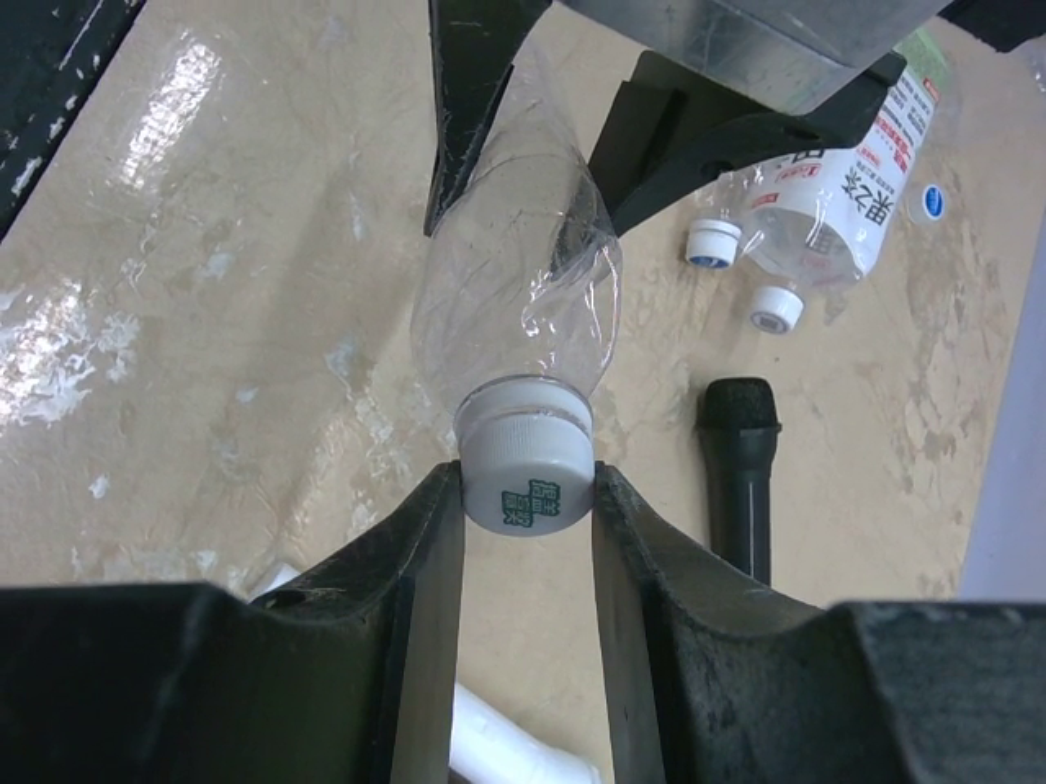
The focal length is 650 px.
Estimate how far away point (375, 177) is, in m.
0.33
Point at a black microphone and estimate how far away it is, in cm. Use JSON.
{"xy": [739, 425], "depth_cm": 38.5}
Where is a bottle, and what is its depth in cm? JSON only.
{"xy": [514, 325], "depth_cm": 15.2}
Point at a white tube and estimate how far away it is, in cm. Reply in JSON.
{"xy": [507, 758], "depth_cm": 31.6}
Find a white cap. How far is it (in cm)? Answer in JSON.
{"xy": [525, 425], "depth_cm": 13.4}
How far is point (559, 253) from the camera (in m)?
0.16
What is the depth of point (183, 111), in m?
0.28
